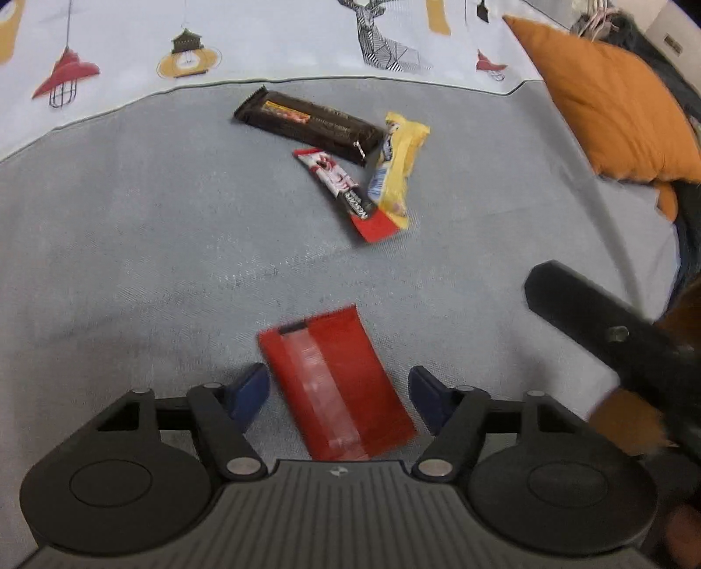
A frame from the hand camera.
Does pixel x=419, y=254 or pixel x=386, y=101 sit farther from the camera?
Pixel x=386, y=101.
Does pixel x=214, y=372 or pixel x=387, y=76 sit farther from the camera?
Pixel x=387, y=76.
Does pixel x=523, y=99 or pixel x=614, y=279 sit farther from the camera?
Pixel x=523, y=99.
